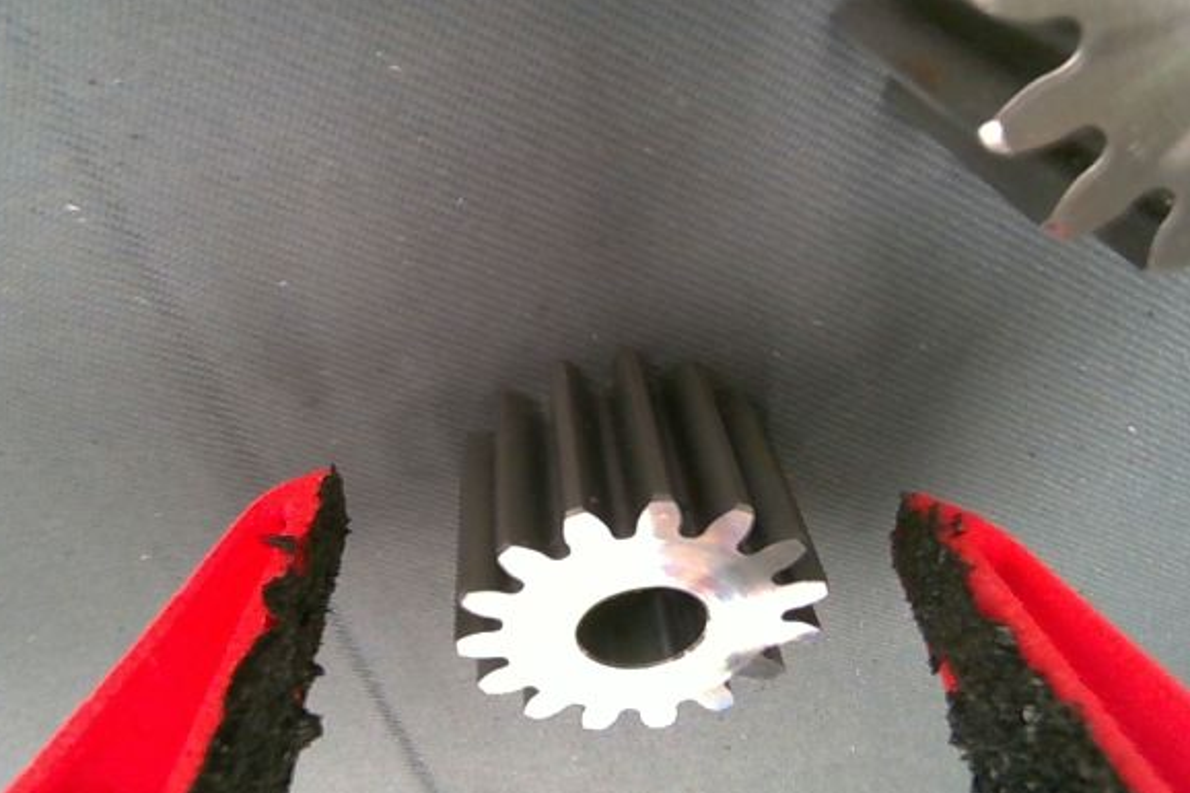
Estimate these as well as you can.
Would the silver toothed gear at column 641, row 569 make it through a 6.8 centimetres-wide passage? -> yes
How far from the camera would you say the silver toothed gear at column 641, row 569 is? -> Close to 81 millimetres.
